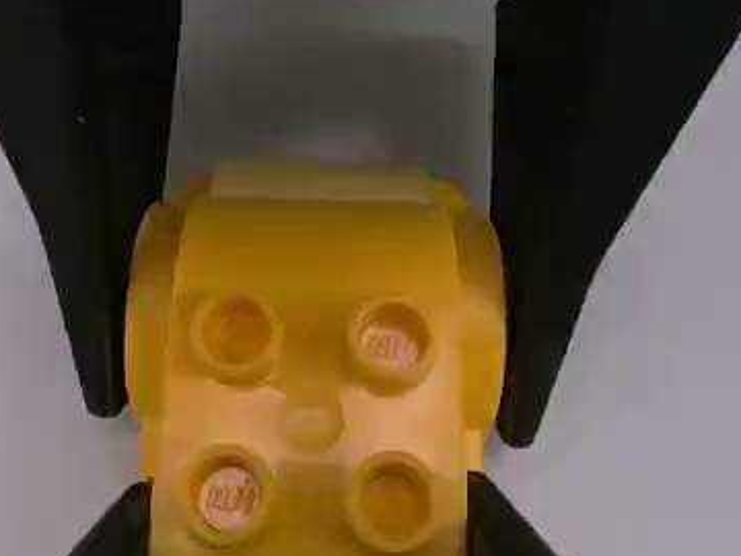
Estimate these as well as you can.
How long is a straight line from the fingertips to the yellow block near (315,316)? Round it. 3 centimeters
